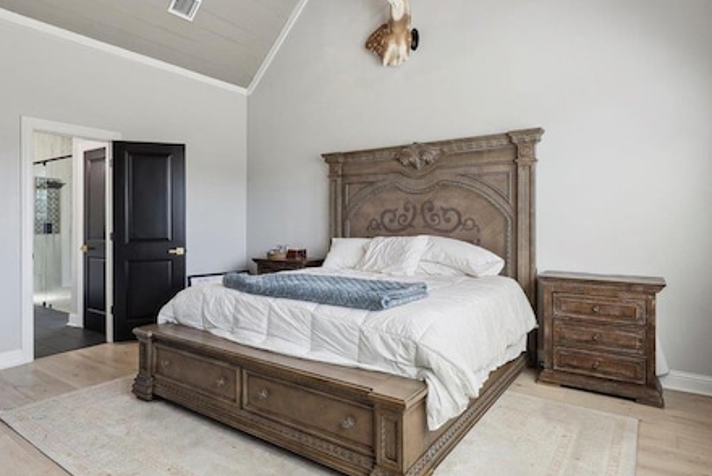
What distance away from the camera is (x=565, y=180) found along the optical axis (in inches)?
152

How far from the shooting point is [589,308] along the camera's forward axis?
3.37 meters

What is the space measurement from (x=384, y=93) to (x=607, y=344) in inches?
117

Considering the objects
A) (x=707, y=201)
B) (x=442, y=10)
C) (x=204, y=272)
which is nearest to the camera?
(x=707, y=201)

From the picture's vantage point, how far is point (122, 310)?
4.45 meters

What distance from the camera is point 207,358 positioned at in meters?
2.65

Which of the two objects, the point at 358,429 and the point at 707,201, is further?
the point at 707,201

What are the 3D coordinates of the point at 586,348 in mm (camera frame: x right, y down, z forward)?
(1562, 755, 3397)

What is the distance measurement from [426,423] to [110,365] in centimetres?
290

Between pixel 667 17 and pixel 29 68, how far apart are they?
5055mm

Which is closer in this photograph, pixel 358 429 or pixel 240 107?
pixel 358 429

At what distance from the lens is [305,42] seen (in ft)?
17.4

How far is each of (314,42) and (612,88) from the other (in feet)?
10.1

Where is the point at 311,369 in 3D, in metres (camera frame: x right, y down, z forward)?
(-0.23, 0.64, 2.25)

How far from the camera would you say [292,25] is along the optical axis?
538 cm

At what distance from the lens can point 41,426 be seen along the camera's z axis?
8.35 feet

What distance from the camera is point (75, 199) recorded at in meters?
5.15

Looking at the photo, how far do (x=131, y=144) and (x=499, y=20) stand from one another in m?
3.65

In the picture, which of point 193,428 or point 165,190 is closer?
point 193,428

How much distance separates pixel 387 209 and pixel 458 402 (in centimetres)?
274

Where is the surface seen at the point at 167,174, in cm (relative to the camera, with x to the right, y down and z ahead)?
(-203, -69, 472)

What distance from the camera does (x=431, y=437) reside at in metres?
2.23

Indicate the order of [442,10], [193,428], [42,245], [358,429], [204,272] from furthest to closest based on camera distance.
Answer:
1. [42,245]
2. [204,272]
3. [442,10]
4. [193,428]
5. [358,429]
